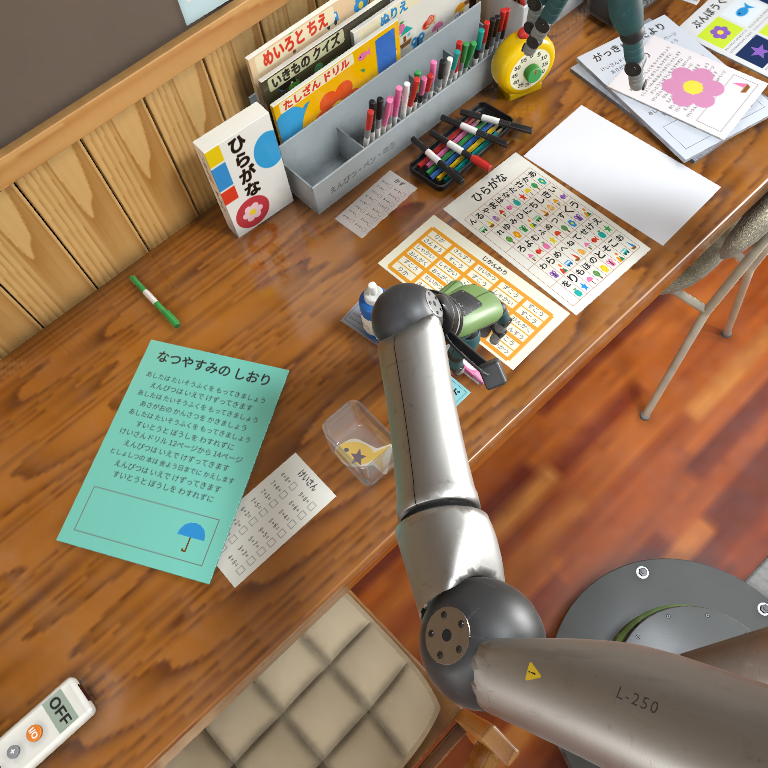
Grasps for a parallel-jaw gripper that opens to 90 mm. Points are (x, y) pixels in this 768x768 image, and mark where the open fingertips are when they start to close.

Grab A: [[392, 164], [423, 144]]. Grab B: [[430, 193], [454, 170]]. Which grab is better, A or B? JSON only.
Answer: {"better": "B", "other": "off_balance"}

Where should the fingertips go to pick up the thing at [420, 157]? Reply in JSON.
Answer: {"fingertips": [[411, 187], [450, 160]]}

